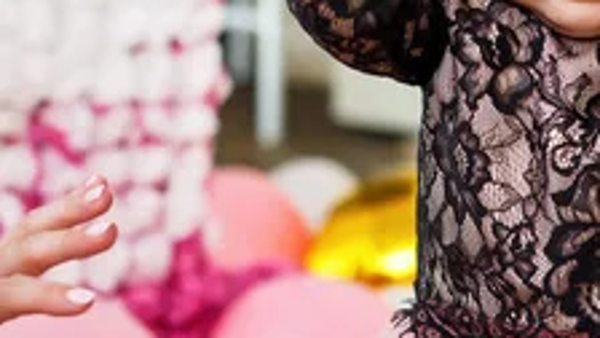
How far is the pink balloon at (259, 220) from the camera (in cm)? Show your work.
Edges: (206, 234), (311, 234)
True size ≈ 16.2 cm
Size in pixels = 311 − 206 = 105 px
Focal length ≈ 2060 px
Depth = focal length × true size ÷ size in pixels = 2060 × 16.2 ÷ 105 = 317.8 cm
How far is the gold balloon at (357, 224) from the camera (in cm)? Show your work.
Edges: (378, 177), (378, 288)
True size ≈ 16.4 cm
Size in pixels = 288 − 177 = 111 px
Depth = focal length × true size ÷ size in pixels = 2060 × 16.4 ÷ 111 = 304.4 cm
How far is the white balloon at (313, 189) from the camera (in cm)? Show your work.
Edges: (272, 169), (319, 228)
True size ≈ 13.1 cm
Size in pixels = √((319 − 272)² + (228 − 169)²) = 75 px
Depth = focal length × true size ÷ size in pixels = 2060 × 13.1 ÷ 75 = 359.8 cm
